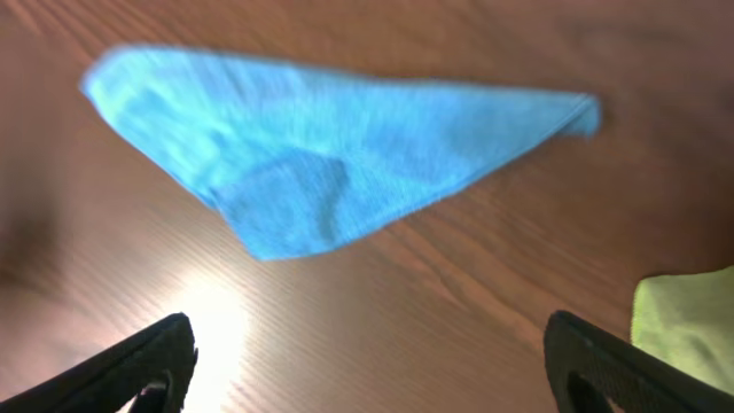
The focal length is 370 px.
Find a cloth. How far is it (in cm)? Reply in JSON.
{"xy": [314, 149], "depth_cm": 31.3}
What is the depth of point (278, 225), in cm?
31.0
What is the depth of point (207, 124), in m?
0.320
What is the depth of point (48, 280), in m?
0.325
